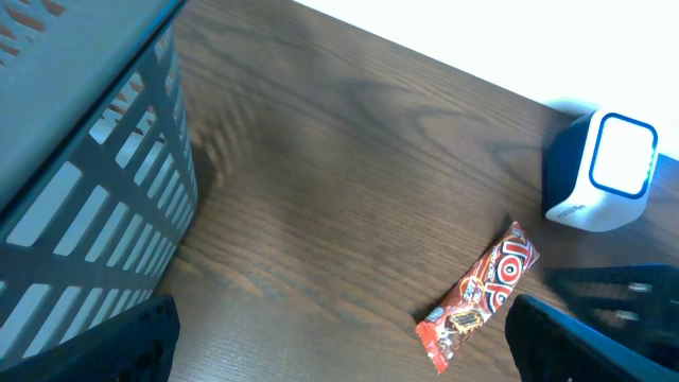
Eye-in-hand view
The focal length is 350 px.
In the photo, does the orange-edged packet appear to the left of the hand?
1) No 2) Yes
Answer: 1
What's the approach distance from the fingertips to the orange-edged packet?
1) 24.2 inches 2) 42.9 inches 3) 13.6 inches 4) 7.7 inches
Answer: 4
